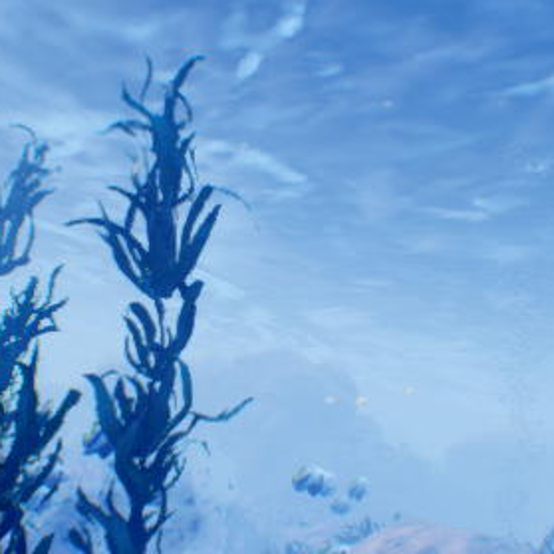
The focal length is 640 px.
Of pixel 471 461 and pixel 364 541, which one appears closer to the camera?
pixel 364 541

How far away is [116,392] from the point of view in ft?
18.0

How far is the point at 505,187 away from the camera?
18352 mm

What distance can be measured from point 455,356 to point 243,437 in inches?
638

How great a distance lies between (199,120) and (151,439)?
1346 centimetres

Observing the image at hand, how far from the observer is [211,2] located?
503 inches

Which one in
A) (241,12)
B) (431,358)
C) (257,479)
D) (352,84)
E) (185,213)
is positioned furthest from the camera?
(431,358)

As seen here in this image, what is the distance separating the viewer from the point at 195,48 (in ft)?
46.8

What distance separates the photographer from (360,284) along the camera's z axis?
29611mm

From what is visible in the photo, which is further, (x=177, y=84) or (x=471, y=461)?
(x=471, y=461)

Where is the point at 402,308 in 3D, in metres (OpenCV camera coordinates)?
(6.23, 1.67, 32.44)

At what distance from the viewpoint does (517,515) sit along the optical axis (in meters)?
33.9

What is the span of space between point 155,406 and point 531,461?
3410cm

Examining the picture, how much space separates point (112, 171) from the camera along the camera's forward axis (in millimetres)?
21516

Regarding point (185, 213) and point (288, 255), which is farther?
point (288, 255)

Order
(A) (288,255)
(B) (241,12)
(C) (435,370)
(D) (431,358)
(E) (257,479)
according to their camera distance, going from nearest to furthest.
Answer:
(B) (241,12) → (A) (288,255) → (E) (257,479) → (D) (431,358) → (C) (435,370)

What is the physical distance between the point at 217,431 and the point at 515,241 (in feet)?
68.4

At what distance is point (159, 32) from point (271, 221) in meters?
10.5

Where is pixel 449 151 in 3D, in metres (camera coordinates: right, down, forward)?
(4.44, -3.21, 16.93)

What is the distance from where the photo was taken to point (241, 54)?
14.2 m

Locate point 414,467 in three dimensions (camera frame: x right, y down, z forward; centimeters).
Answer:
(671, 950, 3154)

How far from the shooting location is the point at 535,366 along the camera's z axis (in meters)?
40.4

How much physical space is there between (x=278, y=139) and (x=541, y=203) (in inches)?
310
